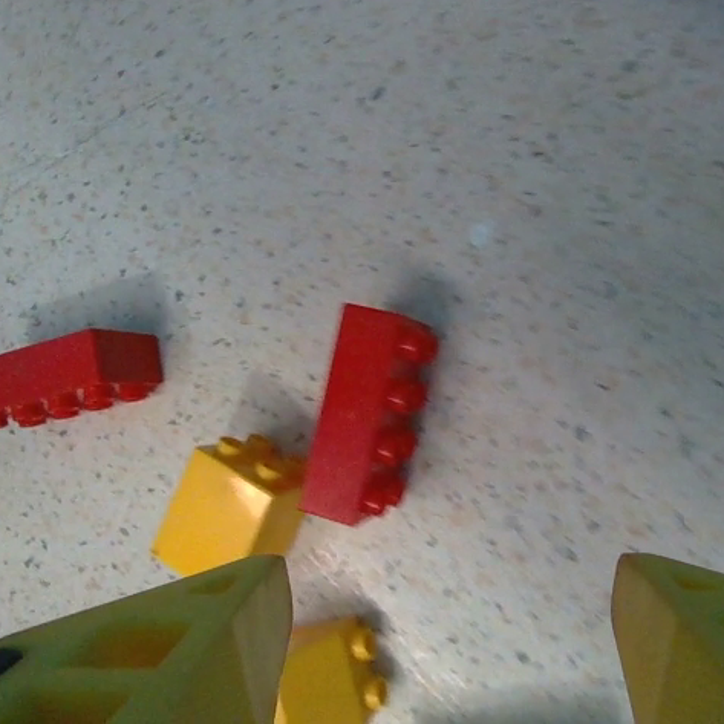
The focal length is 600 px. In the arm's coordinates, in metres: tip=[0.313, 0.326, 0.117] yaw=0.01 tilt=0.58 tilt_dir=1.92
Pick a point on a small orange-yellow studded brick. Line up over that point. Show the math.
Small orange-yellow studded brick: pixel (227, 502)
Spot straight below the gripper: (519, 496)
Gap right in the picture ≈ -0.086 m
Gap up in the picture ≈ 0.001 m
Picture right, in the arm's axes = (cos(yaw), sin(yaw)) = (cos(0.01), sin(0.01)) = (1.000, 0.010)
Picture up, in the arm's axes = (-sin(yaw), cos(yaw)) = (-0.010, 1.000)
Move = gap right × picture right + gap up × picture up = -0.086 × (1.000, 0.010) + 0.001 × (-0.010, 1.000) = (-0.086, 0.000) m
Target = tip + move = (0.313, 0.326) + (-0.086, 0.000) = (0.227, 0.326) m
Length of the move = √((-0.086)² + 0.000²) = 0.086 m
Lined up before moving (within 0.02 m)? 0.086 ≥ 0.02, so no
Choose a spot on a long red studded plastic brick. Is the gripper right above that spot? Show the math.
Long red studded plastic brick: pixel (365, 420)
Spot straight below the gripper: (519, 496)
Gap right in the picture ≈ -0.041 m
Gap up in the picture ≈ 0.025 m
Picture right, in the arm's axes = (cos(yaw), sin(yaw)) = (cos(0.01), sin(0.01)) = (1.000, 0.010)
Picture up, in the arm's axes = (-sin(yaw), cos(yaw)) = (-0.010, 1.000)
Move = gap right × picture right + gap up × picture up = -0.041 × (1.000, 0.010) + 0.025 × (-0.010, 1.000) = (-0.041, 0.025) m
Target = tip + move = (0.313, 0.326) + (-0.041, 0.025) = (0.272, 0.351) m
Length of the move = √((-0.041)² + 0.025²) = 0.048 m
Lined up (within 0.02 m)? 0.048 ≥ 0.02, so no
